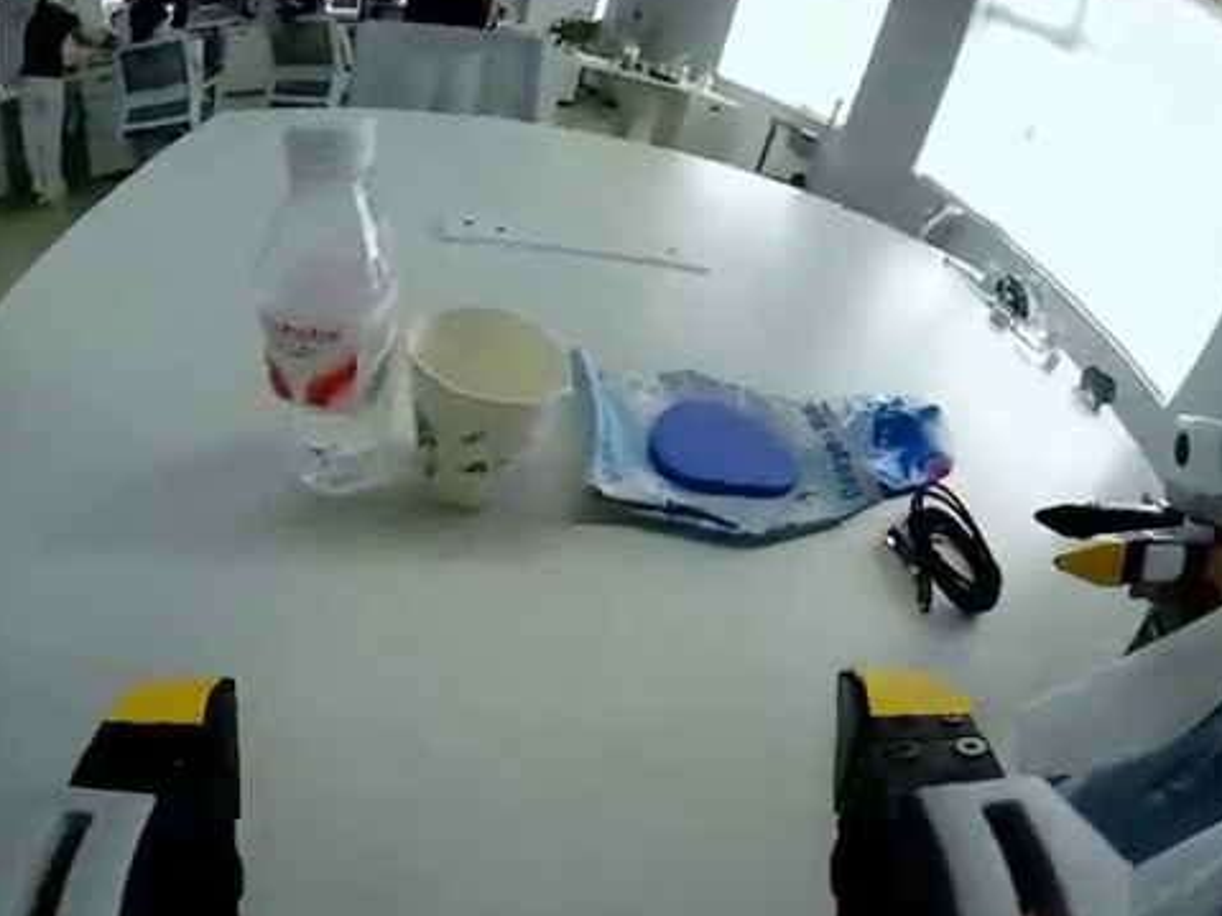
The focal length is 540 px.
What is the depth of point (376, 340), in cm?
20.4
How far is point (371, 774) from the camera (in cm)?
17.3
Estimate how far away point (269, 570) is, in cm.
22.3
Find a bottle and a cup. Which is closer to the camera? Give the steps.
Bottle: pixel (325, 284), depth ≈ 17.8 cm
Cup: pixel (488, 373), depth ≈ 25.4 cm
Depths: 17.8 < 25.4
Answer: bottle
